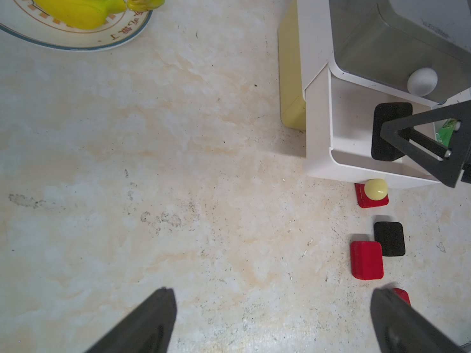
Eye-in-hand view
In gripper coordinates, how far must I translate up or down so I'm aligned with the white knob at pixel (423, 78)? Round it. The up/down move of the end effector in its own frame that lines it up with the white knob at pixel (423, 78) is 7 centimetres up.
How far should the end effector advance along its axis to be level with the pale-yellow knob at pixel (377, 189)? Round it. I'd say 18 centimetres.
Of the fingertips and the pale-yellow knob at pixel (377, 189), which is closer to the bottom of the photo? The fingertips are nearer the bottom of the photo than the pale-yellow knob at pixel (377, 189).
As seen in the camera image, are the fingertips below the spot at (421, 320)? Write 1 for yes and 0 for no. 0.
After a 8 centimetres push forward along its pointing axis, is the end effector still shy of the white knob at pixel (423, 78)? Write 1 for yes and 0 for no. 1
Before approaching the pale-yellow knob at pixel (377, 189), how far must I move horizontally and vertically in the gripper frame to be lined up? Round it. Go 15 centimetres to the right and 6 centimetres down.
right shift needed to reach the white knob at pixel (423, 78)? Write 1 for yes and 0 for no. 1
